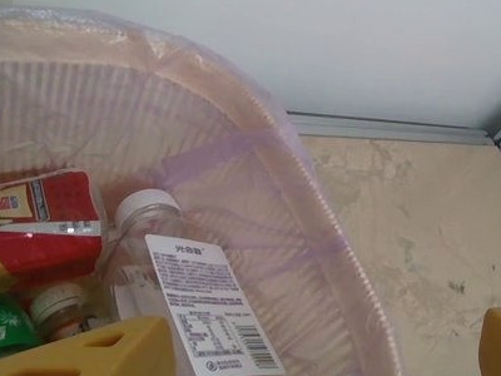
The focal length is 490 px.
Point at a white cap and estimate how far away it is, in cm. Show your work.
Position in the image: (149, 197)
Edges: (115, 216), (170, 196)
Size in the image = sqrt((170 - 115)**2 + (216 - 196)**2) = 59 px
True size ~ 3.5 cm
Depth = focal length * true size / size in the image = 490 * 3.5 / 59 = 29.1 cm
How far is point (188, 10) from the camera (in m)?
0.616
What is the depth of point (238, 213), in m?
0.284
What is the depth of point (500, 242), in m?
0.806
